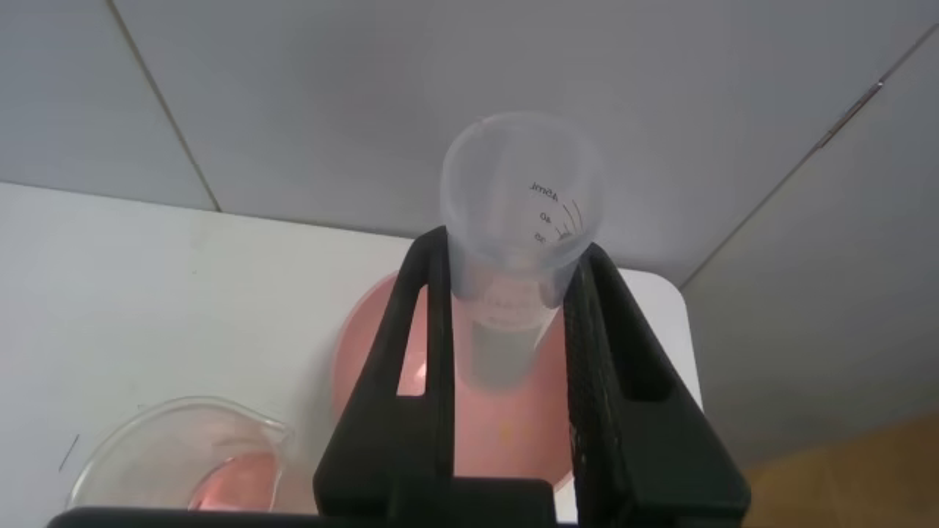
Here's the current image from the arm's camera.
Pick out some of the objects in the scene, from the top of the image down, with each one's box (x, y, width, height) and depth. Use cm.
1. pink bowl: [333, 274, 238, 214]; 30.3 cm
2. clear glass beaker: [67, 397, 224, 113]; 27.3 cm

